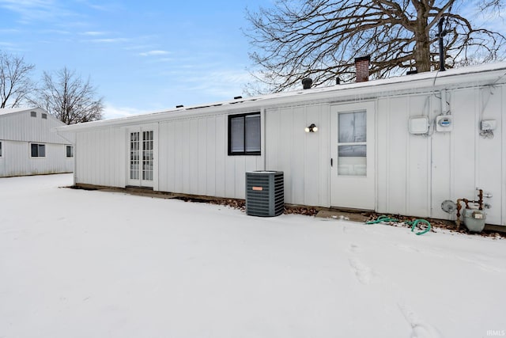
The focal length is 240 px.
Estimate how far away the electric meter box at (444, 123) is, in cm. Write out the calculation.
Endpoints: (443, 114), (443, 132)
True span: about 27.8 cm
Apparent span = 132 - 114 = 18 px
Depth = focal length * true span / apparent span = 240 * 27.8 / 18 = 370.7 cm
